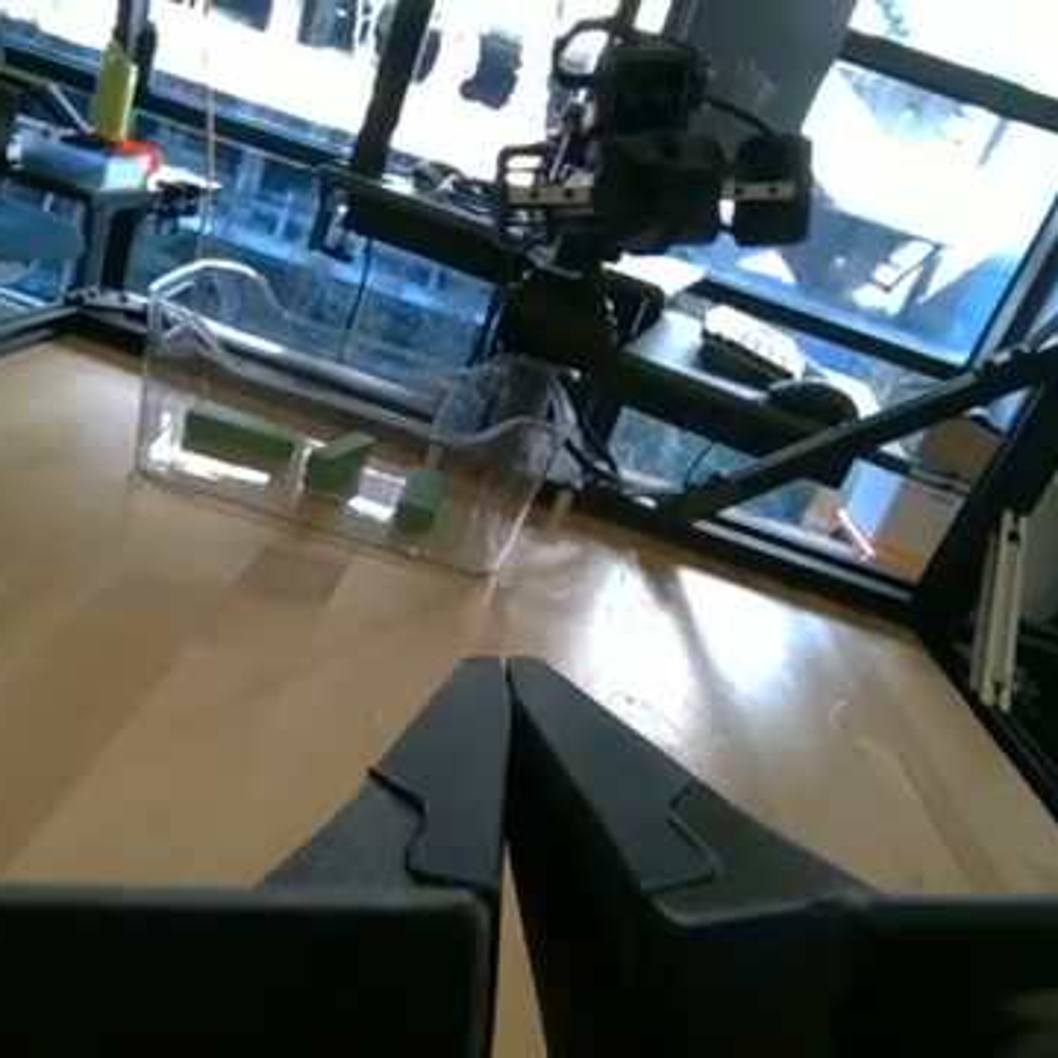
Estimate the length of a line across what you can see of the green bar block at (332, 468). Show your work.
Actual span: about 4.3 cm
Endpoints: (307, 481), (371, 450)
Span in pixels = sqrt((371 - 307)^2 + (481 - 450)^2) = 71 px
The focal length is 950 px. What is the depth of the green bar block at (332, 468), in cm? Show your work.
Distance from the camera = focal length * actual span / span in pixels = 950 * 4.3 / 71 = 57.5 cm
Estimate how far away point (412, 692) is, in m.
0.456
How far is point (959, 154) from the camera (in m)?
3.251
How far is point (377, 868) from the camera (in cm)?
6.1
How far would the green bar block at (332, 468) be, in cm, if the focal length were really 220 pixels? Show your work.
Distance from the camera = focal length * actual span / span in pixels = 220 * 4.3 / 71 = 13.3 cm
